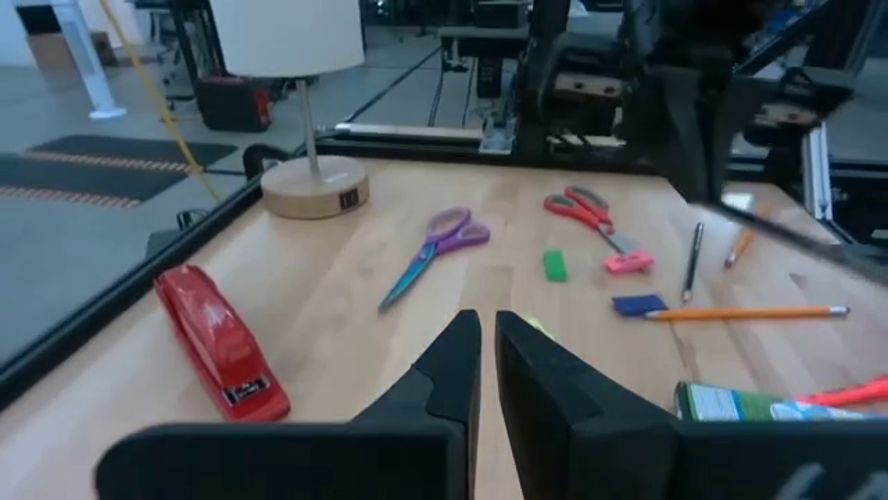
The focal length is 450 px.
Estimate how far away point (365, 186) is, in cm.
59.6
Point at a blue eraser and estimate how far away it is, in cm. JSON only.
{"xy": [633, 306], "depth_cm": 40.4}
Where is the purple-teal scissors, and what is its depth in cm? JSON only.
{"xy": [454, 234], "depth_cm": 51.5}
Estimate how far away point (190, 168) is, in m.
2.958
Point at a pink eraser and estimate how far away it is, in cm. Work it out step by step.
Position in the image: (630, 263)
Edges: (607, 267), (650, 258)
Span in the image = √((650 - 607)² + (267 - 258)²) = 44 px
True span ≈ 4.7 cm
Distance = focal length · true span / span in the image = 450 · 4.7 / 44 = 48.1 cm
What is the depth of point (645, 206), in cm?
59.3
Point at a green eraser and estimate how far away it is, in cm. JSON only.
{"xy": [552, 257], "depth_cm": 47.9}
